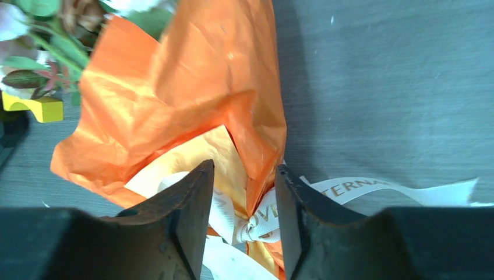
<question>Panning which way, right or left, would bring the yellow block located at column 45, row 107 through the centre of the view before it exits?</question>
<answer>left</answer>
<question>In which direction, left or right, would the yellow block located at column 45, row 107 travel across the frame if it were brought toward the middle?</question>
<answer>right</answer>
